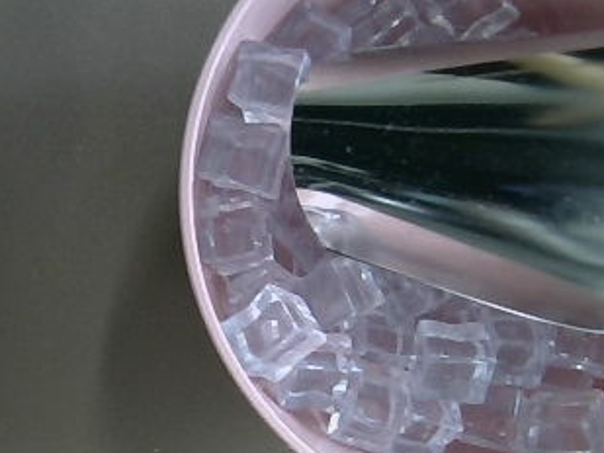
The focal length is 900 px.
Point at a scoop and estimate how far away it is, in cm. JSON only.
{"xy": [597, 180], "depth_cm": 25.6}
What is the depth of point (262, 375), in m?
0.292
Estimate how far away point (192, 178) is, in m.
0.255
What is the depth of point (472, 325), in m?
0.306
